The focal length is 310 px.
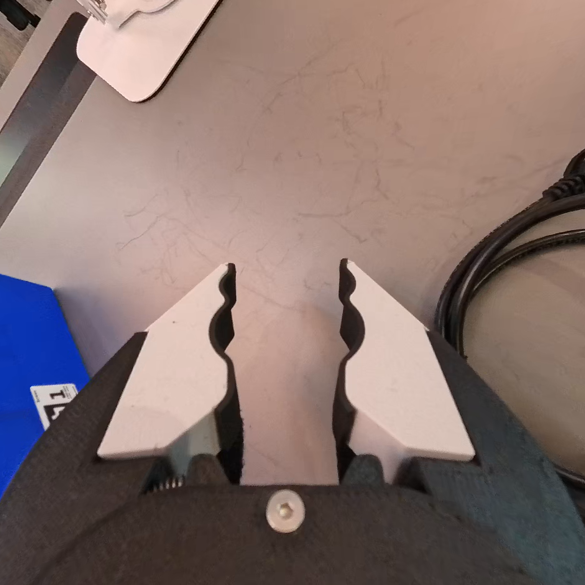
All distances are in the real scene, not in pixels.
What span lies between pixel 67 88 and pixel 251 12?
23.0 centimetres

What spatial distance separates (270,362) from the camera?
18.8 cm

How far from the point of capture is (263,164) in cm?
21.7

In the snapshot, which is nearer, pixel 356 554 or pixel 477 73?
pixel 356 554

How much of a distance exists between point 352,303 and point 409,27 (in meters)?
0.195

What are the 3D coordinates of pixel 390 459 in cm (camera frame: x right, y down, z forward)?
(2.0, 3.5, 6.4)

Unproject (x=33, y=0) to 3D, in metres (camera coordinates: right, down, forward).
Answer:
(-1.693, -1.907, 2.034)

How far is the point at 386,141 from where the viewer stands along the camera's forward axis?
7.29 inches

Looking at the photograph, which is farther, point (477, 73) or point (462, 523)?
point (477, 73)

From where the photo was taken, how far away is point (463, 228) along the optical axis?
0.160m

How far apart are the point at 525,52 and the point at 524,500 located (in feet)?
0.692

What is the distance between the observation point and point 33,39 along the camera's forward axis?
39.2 centimetres

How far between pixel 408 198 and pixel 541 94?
0.078m

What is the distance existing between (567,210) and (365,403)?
0.134m

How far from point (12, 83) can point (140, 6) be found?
23.5cm

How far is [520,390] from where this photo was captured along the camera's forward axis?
0.456ft

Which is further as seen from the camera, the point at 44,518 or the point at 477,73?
the point at 477,73

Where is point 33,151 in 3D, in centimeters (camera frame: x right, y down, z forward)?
(-28.7, -15.6, 34.3)

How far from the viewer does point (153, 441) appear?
0.062 meters

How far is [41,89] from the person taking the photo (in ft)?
1.182

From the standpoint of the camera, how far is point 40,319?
0.805 feet
